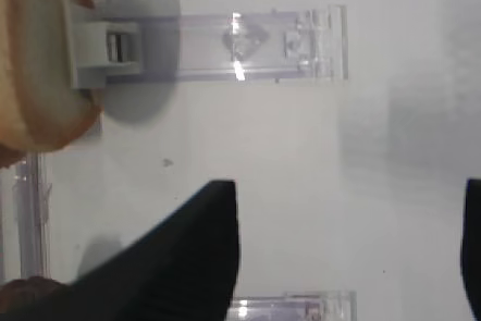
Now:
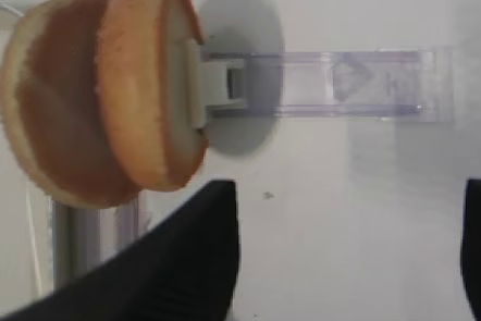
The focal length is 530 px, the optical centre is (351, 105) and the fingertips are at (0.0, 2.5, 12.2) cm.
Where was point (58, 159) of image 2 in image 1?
out of view
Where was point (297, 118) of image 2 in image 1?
[195, 82]
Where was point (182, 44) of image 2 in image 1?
[57, 2]
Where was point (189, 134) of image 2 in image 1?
[70, 97]
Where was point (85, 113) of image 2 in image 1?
out of view
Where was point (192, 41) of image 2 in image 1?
out of view
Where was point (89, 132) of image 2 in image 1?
out of view
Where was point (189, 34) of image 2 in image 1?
out of view
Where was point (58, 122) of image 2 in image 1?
out of view
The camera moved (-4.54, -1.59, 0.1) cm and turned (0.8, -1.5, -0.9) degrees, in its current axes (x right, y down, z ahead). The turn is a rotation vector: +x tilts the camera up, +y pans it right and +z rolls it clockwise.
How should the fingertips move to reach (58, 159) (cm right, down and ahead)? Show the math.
In image 1: out of view, so can't triangulate
Depth ≈ 19.8 cm
Right of the camera = (x − centre x) × depth / focal length = (58 − 351) × 19.8 / 530 = -10.9 cm
Down from the camera = (y − centre y) × depth / focal length = (159 − 105) × 19.8 / 530 = 2.0 cm
From the fingertips = (right, down, depth) − fingertips = (-10.9, 2.0, 19.8) − (0.0, 2.5, 12.2) = (-10.9, -0.5, 7.6) cm
If I closed now, would that point be between the fingertips? no
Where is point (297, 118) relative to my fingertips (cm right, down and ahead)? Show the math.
In image 1: (195, 82)
Lens distortion: small
Corrected for the turn = (195, 82) rotated by (-0.8, 1.5, 0.9) degrees = (210, 87)
Parallax in x = 210 − 297 = -87 px
Pixels from centre = 210 − 351 = -141 px
Depth = (focal length × move right − pixels from centre × move ahead) / parallax = (530 × (-4.54) − (-141) × 0.1) / (-87) = (-2406.2 − (-14.1)) / (-87) = -2392.1 / (-87) = 27.5 cm
Right of the camera = (x − centre x) × depth / focal length = (297 − 351) × 27.5 / 530 = -2.8 cm
Down from the camera = (y − centre y) × depth / focal length = (118 − 105) × 27.5 / 530 = 0.7 cm
From the fingertips = (right, down, depth) − fingertips = (-2.8, 0.7, 27.5) − (0.0, 2.5, 12.2) = (-2.8, -1.8, 15.3) cm
If I closed now, would that point be between the fingertips? no
